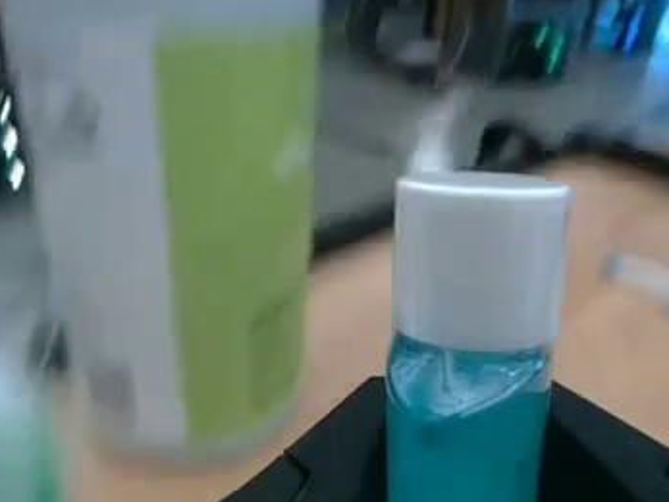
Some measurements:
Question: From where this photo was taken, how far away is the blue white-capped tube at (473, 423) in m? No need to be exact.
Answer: 0.08

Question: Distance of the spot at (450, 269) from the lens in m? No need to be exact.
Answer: 0.07

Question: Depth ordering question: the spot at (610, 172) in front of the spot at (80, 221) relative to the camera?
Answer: no

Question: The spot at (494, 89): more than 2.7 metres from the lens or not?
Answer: yes

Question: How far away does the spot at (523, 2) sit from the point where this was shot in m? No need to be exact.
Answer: 4.59

